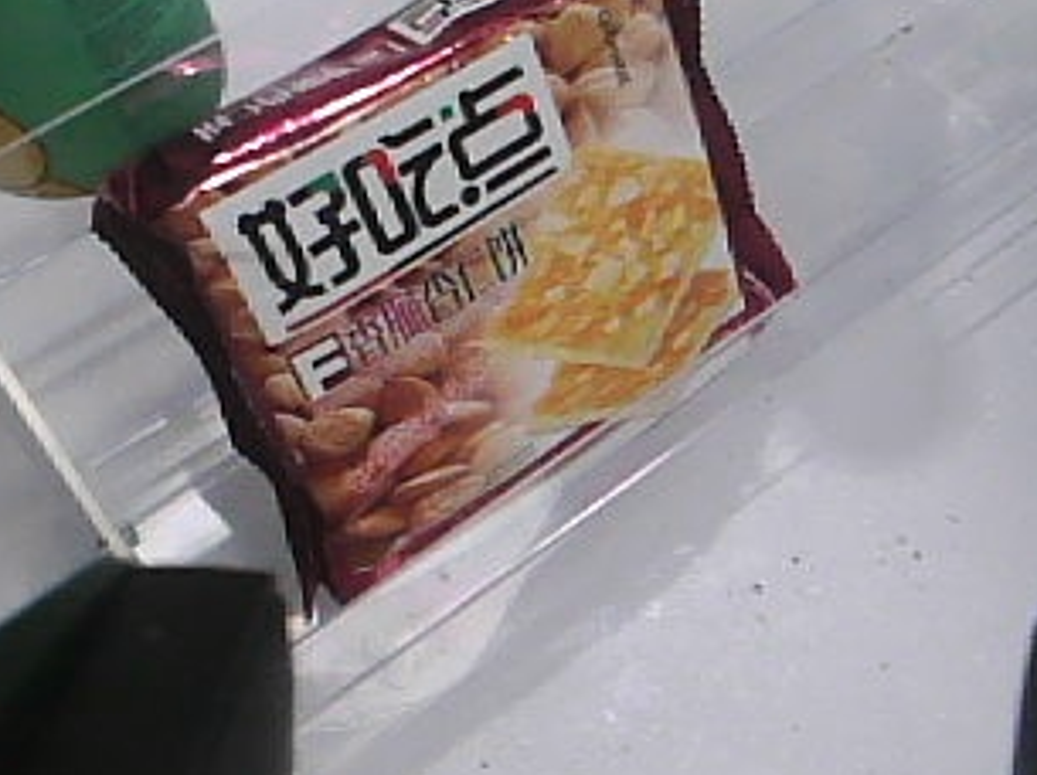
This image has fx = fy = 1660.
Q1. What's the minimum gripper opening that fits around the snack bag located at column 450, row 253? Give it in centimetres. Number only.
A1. 13.3

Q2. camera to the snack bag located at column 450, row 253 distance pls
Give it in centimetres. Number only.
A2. 36.1

